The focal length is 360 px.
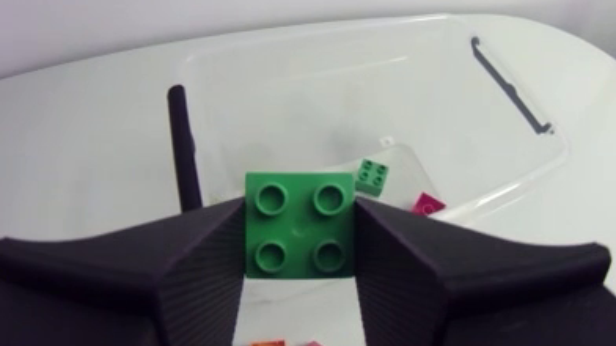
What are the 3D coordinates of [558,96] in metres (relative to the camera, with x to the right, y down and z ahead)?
(0.452, -0.115, 0.515)

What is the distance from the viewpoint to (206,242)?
6.6 centimetres

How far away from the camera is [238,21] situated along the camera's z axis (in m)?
0.55

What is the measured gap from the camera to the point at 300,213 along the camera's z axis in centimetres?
10.3

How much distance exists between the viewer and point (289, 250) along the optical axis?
0.10 metres

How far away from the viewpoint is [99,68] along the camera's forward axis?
492 mm

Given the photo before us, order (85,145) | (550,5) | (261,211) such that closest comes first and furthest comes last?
(261,211), (85,145), (550,5)

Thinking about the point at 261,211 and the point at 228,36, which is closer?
the point at 261,211

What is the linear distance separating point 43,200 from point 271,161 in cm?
30.2

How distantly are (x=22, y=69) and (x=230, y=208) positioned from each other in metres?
0.66

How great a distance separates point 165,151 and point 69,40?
29.6 centimetres

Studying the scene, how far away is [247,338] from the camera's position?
0.31m

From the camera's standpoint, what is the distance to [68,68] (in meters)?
0.49

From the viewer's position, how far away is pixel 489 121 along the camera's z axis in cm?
47.2

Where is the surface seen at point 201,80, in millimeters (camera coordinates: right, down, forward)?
(-154, -130, 485)

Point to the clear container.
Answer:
[520,175]

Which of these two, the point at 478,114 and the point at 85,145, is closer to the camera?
the point at 85,145

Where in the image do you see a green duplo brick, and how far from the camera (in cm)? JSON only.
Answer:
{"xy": [300, 227], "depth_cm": 10.3}

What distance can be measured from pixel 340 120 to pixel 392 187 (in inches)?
4.54
